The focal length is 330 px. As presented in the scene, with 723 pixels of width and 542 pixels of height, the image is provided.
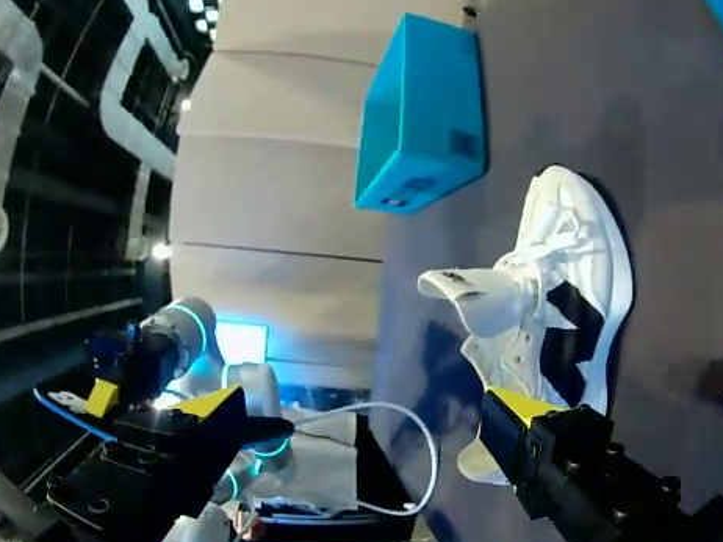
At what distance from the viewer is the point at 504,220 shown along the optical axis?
413 millimetres

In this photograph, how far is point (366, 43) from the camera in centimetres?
193.1

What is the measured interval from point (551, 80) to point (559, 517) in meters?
0.423

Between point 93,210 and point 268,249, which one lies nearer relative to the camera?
point 268,249

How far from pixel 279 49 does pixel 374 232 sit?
1.488 meters

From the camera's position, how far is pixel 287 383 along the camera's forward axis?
2.156 metres

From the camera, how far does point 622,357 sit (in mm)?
207

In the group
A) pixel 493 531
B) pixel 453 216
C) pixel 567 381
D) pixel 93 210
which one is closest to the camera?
pixel 567 381

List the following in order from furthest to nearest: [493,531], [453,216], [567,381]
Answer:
[453,216] > [493,531] > [567,381]

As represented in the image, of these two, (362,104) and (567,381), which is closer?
(567,381)

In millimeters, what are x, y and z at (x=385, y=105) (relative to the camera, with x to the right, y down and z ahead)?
(63, -433, 788)

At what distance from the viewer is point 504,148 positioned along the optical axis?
1.355ft

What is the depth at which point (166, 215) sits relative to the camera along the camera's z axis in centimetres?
524.9

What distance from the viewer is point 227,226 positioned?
187.7 cm

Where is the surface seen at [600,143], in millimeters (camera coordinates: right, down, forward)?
(231, -124, 241)

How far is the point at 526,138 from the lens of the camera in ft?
1.182

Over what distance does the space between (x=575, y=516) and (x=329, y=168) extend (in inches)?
77.13

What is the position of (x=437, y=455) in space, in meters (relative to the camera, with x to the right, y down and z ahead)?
(0.135, 0.330, 0.515)

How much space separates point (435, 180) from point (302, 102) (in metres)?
1.675

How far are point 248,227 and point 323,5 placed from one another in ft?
5.357

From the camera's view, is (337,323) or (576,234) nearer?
(576,234)

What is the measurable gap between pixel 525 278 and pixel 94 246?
19.062 ft

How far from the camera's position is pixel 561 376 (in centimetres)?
20.4
